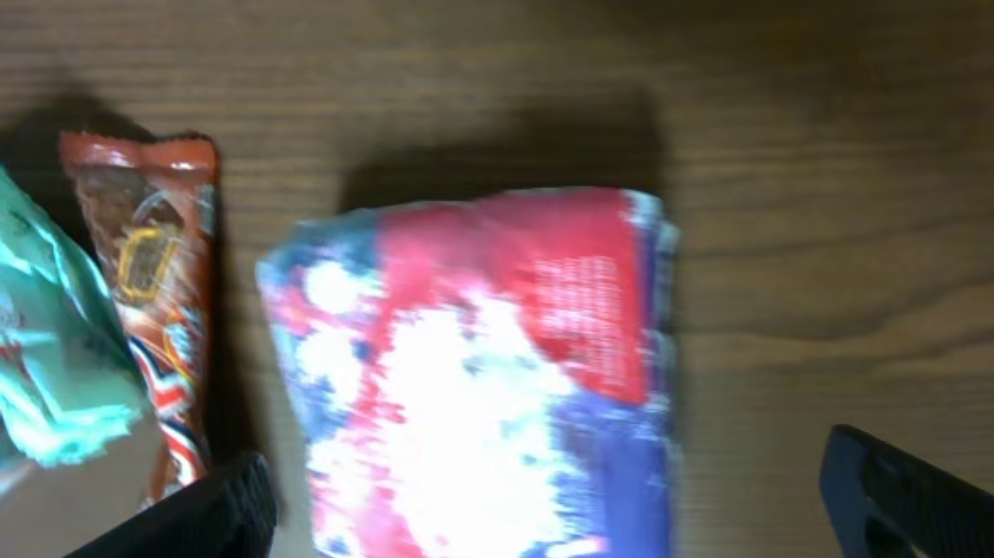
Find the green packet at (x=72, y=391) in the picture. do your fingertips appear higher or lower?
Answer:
lower
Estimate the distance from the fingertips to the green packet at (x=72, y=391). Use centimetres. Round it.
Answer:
18cm
